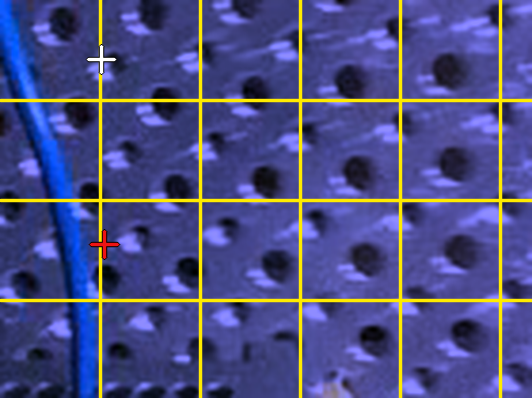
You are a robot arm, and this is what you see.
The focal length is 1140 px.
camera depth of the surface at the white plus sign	25.2 cm
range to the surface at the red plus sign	26.3 cm
